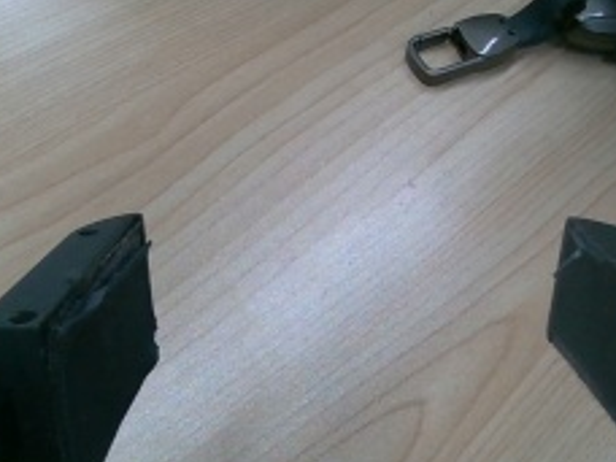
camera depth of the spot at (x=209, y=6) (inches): 9.1
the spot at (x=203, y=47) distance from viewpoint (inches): 8.7
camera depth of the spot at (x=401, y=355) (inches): 6.6
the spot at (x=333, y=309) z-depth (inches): 6.8
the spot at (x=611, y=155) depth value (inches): 8.2
